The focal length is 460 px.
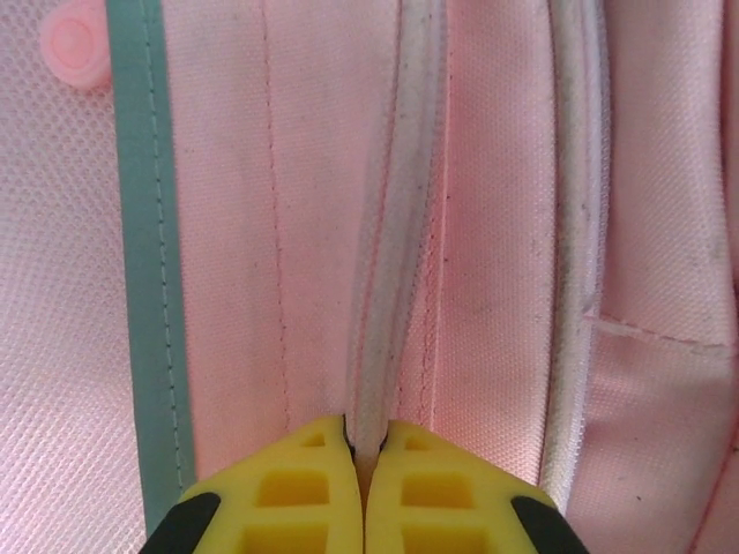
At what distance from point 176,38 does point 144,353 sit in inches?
2.49

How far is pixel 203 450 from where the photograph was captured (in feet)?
0.329

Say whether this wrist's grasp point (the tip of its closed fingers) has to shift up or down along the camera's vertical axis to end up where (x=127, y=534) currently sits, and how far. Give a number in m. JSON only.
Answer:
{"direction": "down", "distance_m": 0.023}

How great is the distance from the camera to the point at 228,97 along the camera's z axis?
0.294ft

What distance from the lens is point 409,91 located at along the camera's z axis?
7.5cm

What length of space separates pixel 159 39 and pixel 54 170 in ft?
0.108

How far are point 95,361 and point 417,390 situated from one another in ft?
0.232

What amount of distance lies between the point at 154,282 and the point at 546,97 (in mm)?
89

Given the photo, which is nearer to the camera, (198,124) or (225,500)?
(225,500)

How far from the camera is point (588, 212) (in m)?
0.098

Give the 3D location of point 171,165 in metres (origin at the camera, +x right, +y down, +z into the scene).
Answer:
(-0.037, -0.023, 0.089)

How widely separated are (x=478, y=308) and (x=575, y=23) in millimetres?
62

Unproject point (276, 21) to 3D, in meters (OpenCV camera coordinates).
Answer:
(-0.017, -0.052, 0.090)

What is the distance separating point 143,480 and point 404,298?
72 mm

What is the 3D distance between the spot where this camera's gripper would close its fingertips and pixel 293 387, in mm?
20

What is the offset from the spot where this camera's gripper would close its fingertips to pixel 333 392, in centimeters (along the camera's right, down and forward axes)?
(-0.7, -1.0, 0.3)

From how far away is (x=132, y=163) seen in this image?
88mm

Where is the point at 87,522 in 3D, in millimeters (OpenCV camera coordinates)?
(-61, 53, 99)

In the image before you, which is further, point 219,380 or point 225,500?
point 219,380

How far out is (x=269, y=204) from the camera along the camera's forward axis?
94 millimetres

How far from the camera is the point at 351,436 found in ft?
0.266

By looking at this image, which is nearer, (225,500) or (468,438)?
(225,500)

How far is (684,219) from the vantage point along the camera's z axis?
92 mm

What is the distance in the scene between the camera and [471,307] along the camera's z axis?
0.103 meters

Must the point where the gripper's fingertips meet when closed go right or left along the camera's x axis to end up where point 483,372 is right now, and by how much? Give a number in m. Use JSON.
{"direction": "right", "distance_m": 0.027}
